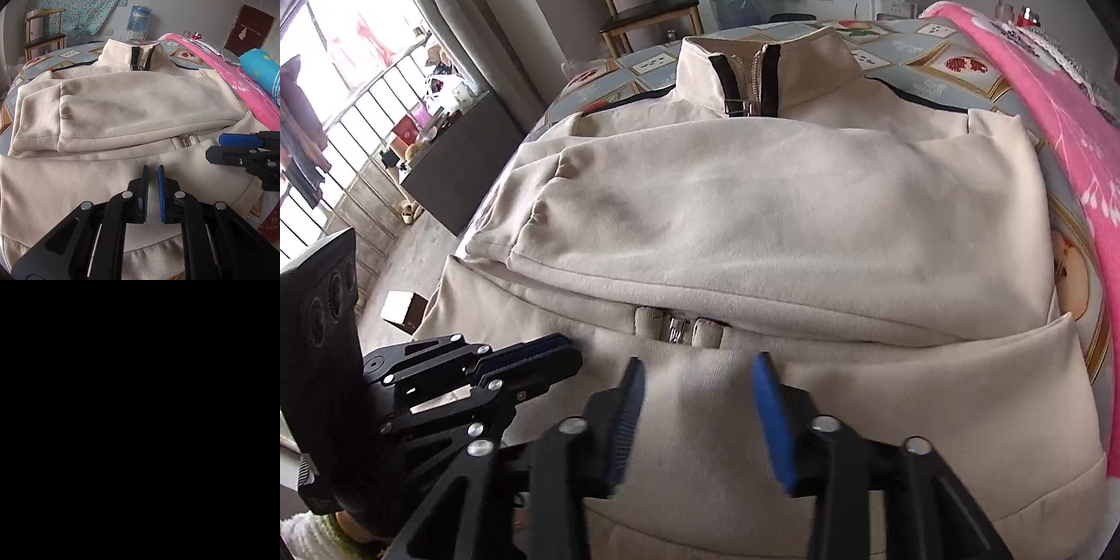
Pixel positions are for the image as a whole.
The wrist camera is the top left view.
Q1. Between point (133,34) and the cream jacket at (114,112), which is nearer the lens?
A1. the cream jacket at (114,112)

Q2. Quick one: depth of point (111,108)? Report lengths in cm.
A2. 17.4 centimetres

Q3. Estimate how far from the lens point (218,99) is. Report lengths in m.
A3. 0.248 metres

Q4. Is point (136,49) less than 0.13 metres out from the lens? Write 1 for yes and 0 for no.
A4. 0

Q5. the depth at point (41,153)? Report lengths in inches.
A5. 4.6 inches

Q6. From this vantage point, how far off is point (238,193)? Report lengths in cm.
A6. 11.2 centimetres

